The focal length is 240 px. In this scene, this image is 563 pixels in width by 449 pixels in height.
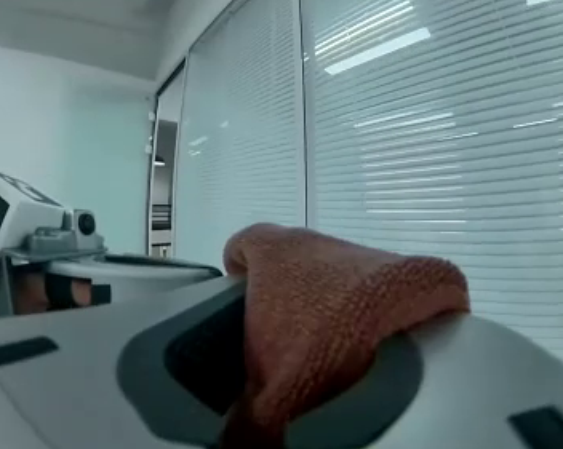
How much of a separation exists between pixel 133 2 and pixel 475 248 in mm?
3137

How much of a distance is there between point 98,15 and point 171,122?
1365 mm

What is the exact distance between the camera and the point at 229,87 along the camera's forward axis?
3.128ft

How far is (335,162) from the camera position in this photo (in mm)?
602

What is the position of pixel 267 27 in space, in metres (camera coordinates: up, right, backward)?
(0.759, -0.054, -0.736)

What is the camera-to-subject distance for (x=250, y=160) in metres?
0.87

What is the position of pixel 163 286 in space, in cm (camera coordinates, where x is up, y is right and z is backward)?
(-3.8, -6.6, -13.4)

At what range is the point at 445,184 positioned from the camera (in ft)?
1.36

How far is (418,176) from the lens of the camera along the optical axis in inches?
17.88

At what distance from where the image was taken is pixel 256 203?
860mm

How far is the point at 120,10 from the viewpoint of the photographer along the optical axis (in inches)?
59.37

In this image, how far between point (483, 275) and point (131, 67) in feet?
9.07

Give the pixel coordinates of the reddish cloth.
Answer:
(328,304)

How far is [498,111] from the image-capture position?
12.26 inches

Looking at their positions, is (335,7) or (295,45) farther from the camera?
(295,45)

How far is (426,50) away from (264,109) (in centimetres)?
56.2

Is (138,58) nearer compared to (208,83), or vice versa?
(208,83)

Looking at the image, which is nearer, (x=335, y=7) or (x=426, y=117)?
(x=426, y=117)
